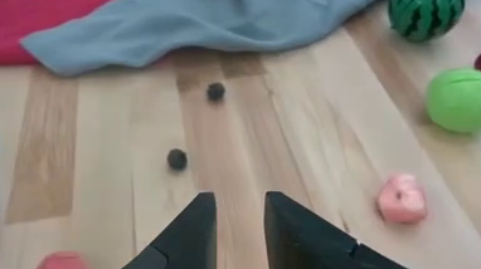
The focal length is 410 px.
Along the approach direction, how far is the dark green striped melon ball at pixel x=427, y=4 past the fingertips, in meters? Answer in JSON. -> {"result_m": 0.270}
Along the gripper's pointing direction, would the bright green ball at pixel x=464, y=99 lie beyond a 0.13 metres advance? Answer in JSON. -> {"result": true}
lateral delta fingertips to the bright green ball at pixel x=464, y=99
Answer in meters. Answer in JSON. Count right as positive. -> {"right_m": 0.178}
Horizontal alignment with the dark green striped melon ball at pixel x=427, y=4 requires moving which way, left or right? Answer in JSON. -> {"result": "right"}
